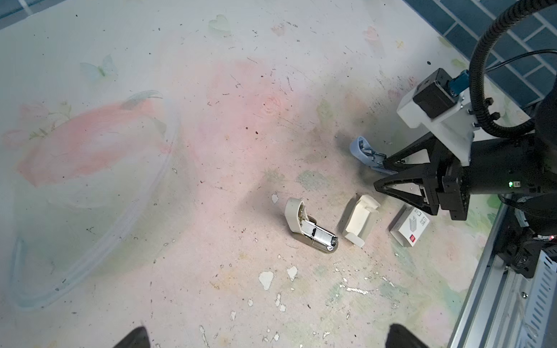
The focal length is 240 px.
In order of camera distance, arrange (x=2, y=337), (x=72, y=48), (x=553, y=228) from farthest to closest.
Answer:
1. (x=553, y=228)
2. (x=72, y=48)
3. (x=2, y=337)

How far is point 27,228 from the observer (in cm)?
24.4

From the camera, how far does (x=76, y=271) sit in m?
0.242

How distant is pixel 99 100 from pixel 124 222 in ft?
0.524

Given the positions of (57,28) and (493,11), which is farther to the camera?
(493,11)

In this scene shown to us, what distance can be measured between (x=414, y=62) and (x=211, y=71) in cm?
40.6

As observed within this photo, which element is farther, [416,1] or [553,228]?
[416,1]

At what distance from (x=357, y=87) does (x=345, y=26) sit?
13.2 centimetres

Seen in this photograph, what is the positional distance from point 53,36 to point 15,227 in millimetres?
244

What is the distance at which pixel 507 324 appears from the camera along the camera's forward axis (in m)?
0.366

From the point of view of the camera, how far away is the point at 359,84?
457 millimetres

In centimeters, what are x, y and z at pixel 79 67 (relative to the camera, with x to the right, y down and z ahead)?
(-26.8, -13.3, 32.5)

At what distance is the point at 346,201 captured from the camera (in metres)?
0.364

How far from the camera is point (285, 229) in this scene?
1.055 ft

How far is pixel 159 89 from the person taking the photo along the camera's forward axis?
34.5 cm

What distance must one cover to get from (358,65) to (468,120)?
254mm

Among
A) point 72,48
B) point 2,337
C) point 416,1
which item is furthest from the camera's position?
point 416,1

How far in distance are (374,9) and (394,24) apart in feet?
0.166

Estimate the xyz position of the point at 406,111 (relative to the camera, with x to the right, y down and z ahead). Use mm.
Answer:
(133, -59, 269)

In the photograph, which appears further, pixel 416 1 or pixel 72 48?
pixel 416 1

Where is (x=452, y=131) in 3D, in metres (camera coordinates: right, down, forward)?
(0.175, -0.038, 0.260)

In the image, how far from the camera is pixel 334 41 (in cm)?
47.7

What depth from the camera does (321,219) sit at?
0.342 meters
